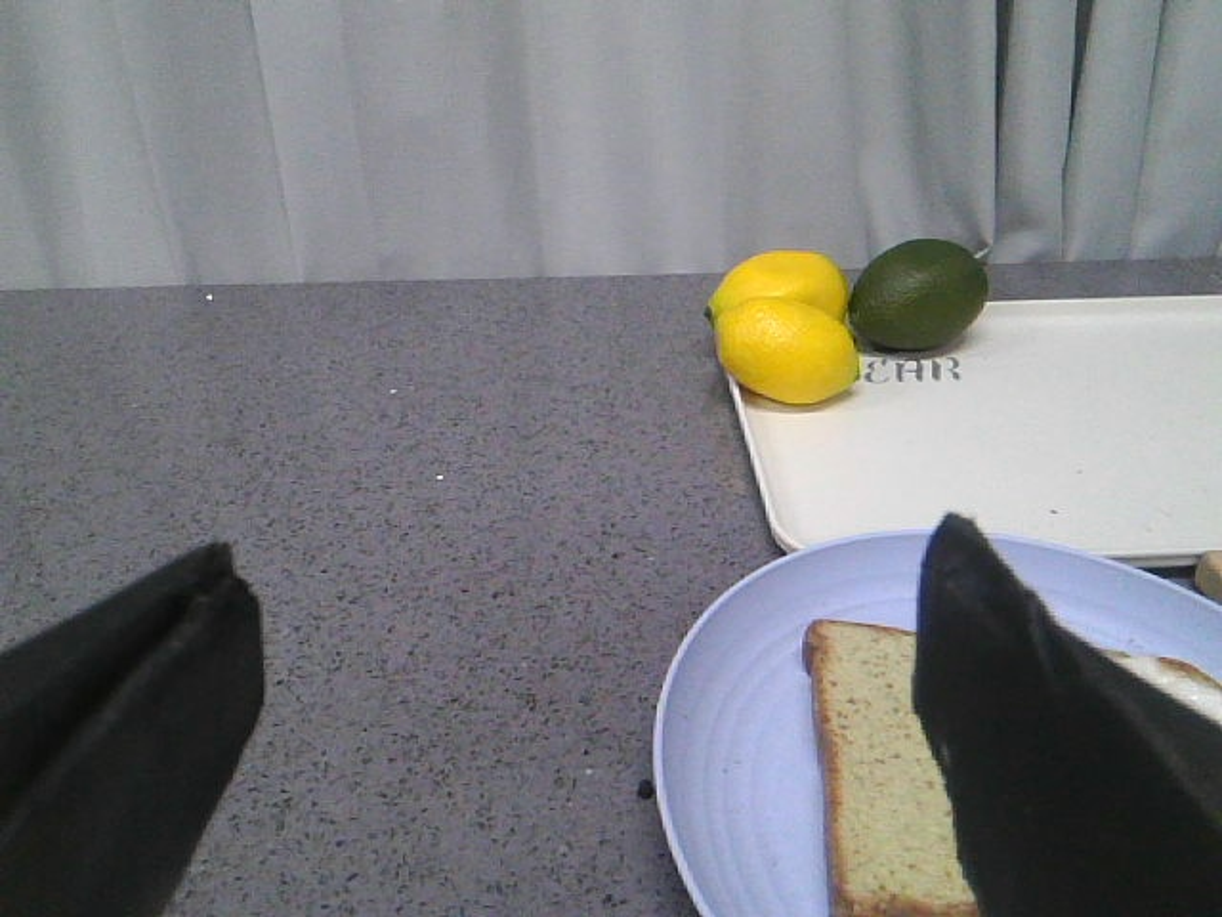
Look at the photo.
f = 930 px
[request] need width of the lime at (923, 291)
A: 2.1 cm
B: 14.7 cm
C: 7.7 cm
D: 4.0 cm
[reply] C
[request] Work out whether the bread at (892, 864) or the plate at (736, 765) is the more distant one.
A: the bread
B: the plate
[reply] B
